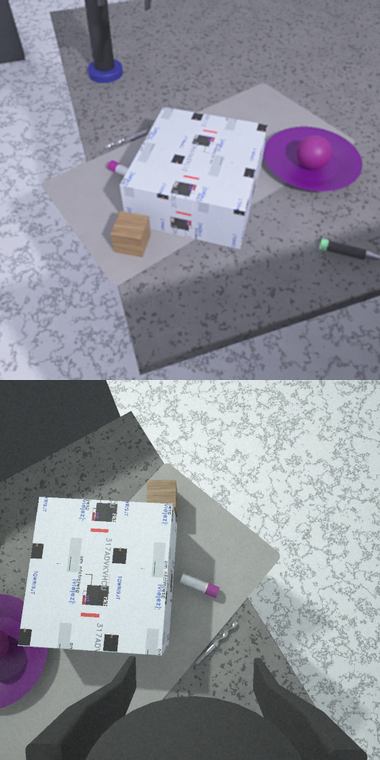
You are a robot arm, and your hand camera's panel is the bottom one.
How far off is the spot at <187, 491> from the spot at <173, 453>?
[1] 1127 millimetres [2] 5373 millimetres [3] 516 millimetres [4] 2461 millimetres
1
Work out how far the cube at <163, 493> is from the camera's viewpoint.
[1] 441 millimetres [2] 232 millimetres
1
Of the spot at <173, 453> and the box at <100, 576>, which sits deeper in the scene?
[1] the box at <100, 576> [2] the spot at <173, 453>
2
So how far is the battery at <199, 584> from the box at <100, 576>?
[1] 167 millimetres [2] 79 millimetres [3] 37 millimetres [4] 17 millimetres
1
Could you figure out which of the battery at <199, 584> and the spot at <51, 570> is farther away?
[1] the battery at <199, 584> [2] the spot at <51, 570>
1
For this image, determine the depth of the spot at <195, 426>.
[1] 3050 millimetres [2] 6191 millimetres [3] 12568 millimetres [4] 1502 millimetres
4
